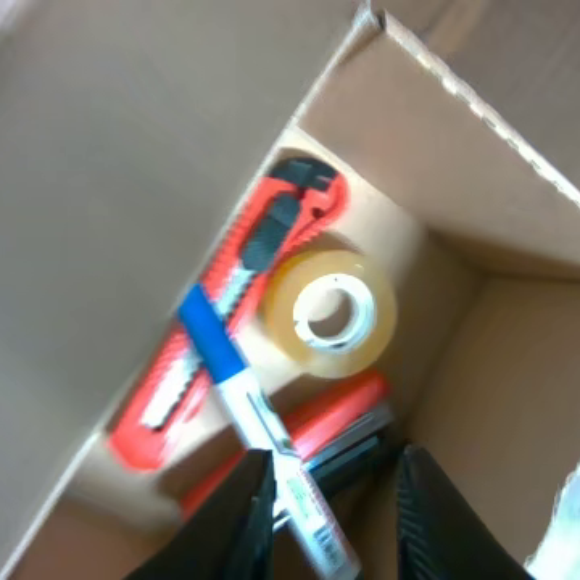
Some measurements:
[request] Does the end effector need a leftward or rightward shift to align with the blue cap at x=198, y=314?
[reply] left
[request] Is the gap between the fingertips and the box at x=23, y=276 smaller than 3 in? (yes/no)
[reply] no
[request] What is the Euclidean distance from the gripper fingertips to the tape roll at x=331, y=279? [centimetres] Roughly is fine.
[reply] 13
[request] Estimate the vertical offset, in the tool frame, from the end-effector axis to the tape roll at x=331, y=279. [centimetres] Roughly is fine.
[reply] 2 down
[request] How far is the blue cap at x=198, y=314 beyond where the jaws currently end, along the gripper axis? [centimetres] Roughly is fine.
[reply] 10
